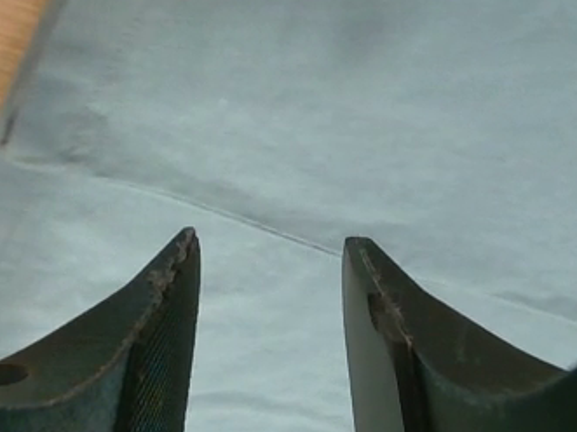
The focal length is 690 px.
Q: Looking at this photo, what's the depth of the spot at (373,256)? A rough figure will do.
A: 13 centimeters
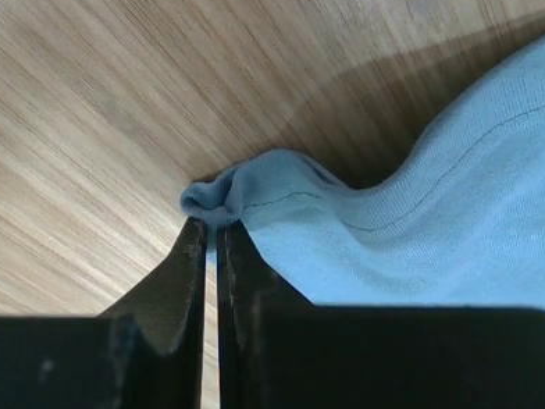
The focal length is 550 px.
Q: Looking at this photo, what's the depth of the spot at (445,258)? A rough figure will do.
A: 16 centimeters
